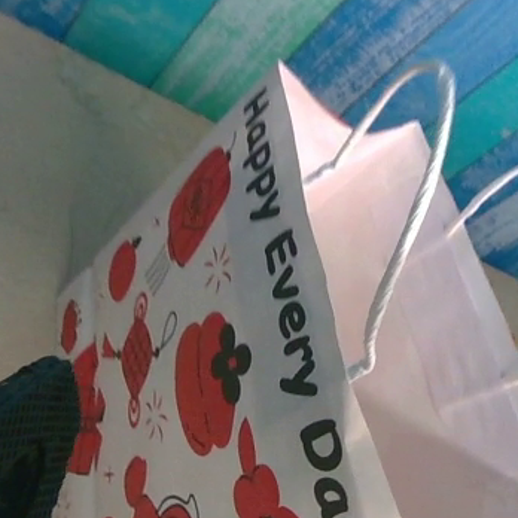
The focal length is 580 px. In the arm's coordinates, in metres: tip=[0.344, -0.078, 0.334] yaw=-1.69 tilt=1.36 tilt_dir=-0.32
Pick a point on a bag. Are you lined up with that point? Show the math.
Bag: pixel (210, 338)
Where the gripper would land, going straight down: left of the image
Offset right in the image ≈ 0.048 m
Offset up in the image ≈ 0.089 m
Image right, in the arm's axes = (cos(yaw), sin(yaw)) = (cos(-1.69), sin(-1.69)) = (-0.119, -0.993)
Image up, in the arm's axes = (-sin(yaw), cos(yaw)) = (0.993, -0.119)
Move = offset right × image right + offset up × image up = 0.048 × (-0.119, -0.993) + 0.089 × (0.993, -0.119) = (0.083, -0.058) m
New position = tip + move = (0.344, -0.078) + (0.083, -0.058) = (0.427, -0.136) m
Distance to move = √(0.083² + (-0.058)²) = 0.101 m
Lined up (within 0.02 m)? 0.101 ≥ 0.02, so no
